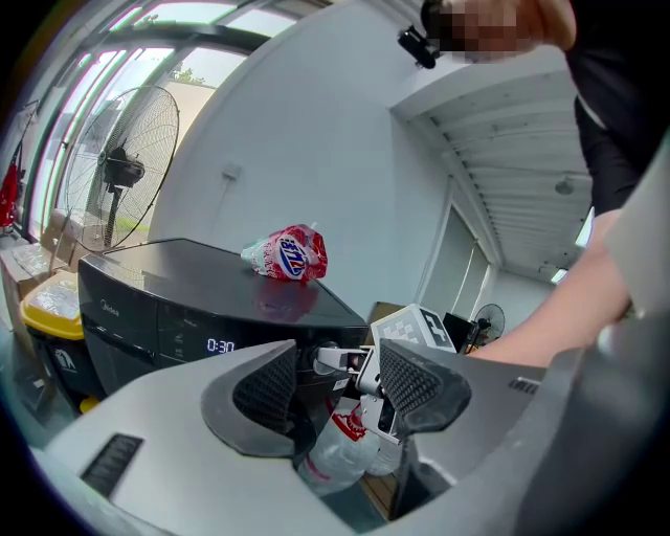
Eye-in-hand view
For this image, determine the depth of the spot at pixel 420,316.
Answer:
The spot at pixel 420,316 sits about 166 millimetres away.
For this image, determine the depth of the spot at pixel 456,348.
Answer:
The spot at pixel 456,348 sits about 1622 millimetres away.
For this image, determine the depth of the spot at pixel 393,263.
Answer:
The spot at pixel 393,263 sits about 1393 millimetres away.
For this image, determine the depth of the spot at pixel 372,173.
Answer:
The spot at pixel 372,173 sits about 1095 millimetres away.
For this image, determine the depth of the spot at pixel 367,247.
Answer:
The spot at pixel 367,247 sits about 1226 millimetres away.
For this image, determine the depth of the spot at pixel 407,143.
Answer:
The spot at pixel 407,143 sits about 1189 millimetres away.
